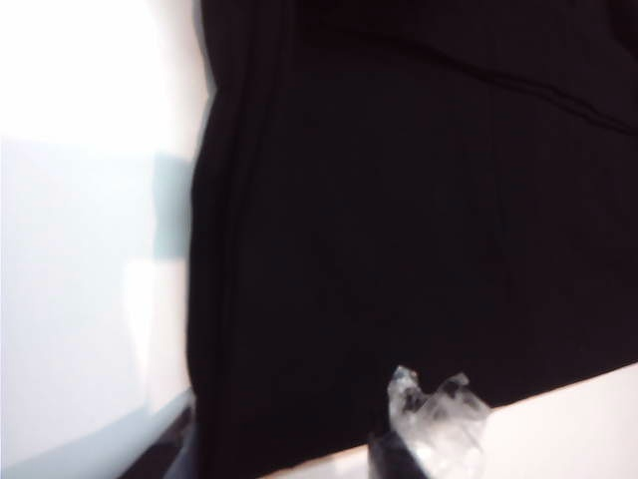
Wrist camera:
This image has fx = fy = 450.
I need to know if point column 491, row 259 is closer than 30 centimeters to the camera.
yes

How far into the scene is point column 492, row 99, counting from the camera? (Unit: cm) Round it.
20

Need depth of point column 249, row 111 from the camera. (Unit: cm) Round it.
13

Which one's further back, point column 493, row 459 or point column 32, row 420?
point column 493, row 459

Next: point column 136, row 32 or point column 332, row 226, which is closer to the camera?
point column 136, row 32

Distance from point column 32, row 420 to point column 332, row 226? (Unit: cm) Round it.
9

